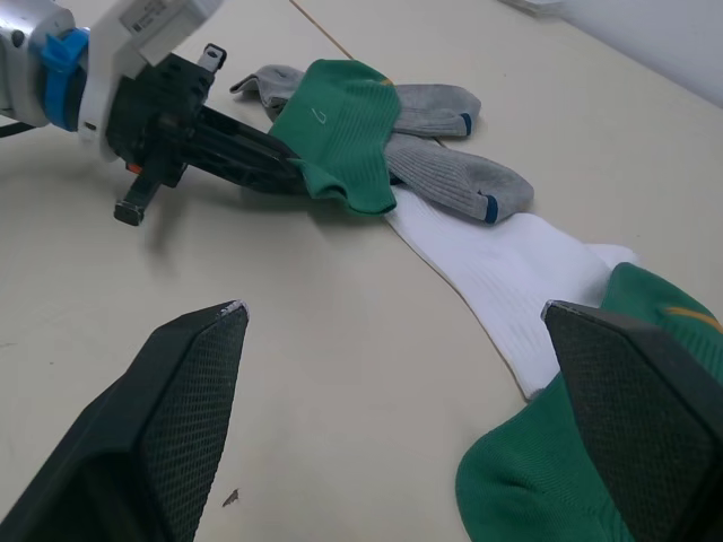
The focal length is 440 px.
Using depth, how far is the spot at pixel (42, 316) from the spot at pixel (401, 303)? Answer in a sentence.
I get 167 mm.
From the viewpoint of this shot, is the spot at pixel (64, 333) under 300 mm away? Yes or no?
yes
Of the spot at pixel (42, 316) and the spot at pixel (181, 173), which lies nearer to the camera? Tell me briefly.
Looks like the spot at pixel (42, 316).
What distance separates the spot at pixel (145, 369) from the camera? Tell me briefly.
Roughly 67 mm from the viewpoint.
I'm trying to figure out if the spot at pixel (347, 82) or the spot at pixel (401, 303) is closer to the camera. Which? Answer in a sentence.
That's the spot at pixel (401, 303).
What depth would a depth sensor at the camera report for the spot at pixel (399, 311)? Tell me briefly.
About 230 mm.
